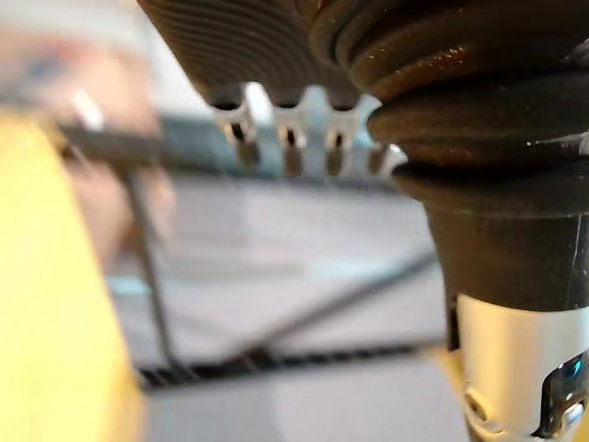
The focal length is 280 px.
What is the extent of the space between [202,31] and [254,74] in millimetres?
20

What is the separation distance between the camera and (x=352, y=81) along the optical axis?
80mm

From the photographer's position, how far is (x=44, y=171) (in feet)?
0.680

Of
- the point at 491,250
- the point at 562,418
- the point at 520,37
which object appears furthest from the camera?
the point at 562,418

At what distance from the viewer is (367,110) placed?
11.4 centimetres

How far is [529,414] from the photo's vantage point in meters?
0.092

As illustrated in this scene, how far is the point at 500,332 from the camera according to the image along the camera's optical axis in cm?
8.1

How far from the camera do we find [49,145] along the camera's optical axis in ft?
0.734

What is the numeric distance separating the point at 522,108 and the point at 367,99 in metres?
0.064

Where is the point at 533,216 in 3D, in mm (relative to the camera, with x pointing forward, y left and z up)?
(60, -50, 3)

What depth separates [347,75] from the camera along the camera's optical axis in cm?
8.4

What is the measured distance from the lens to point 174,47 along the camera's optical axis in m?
0.084

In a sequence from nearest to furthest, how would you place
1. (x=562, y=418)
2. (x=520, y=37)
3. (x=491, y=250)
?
(x=520, y=37) < (x=491, y=250) < (x=562, y=418)

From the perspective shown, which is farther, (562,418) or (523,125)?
(562,418)

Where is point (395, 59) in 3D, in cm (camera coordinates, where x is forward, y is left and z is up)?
(6.1, -2.0, 3.7)

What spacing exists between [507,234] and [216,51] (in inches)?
3.75

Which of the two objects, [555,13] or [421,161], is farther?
[421,161]

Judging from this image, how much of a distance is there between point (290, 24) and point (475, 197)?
6.6cm

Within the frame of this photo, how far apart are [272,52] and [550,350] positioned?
0.394 ft

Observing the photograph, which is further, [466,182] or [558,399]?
[558,399]

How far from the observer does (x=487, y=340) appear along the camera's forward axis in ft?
0.277

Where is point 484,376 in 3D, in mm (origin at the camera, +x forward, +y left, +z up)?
(93, -60, -49)

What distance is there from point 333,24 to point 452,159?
41 millimetres
